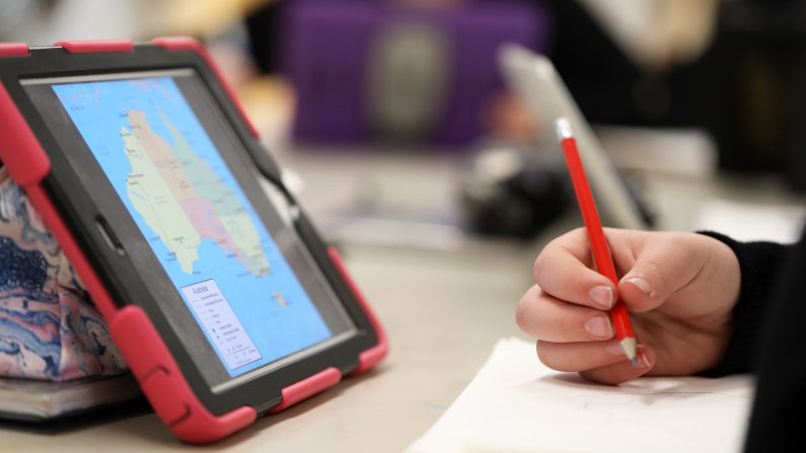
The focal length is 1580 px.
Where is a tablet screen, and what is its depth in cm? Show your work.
Position in the image: (199, 217)
Edge pixels: (101, 77), (296, 351)
Size in pixels = sqrt((296 - 101)^2 + (351 - 77)^2) = 336 px
Actual size: about 17.9 cm
Depth = focal length * actual size / size in pixels = 1580 * 17.9 / 336 = 84.2 cm
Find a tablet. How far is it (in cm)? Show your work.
Position in the image: (590, 149)
Edge pixels: (507, 44), (643, 228)
Size in pixels = sqrt((643 - 507)^2 + (228 - 44)^2) = 229 px
Actual size: about 16.8 cm
Depth = focal length * actual size / size in pixels = 1580 * 16.8 / 229 = 115.9 cm
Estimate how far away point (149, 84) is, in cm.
87.5
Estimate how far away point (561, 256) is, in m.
0.826
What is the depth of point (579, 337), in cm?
81.9
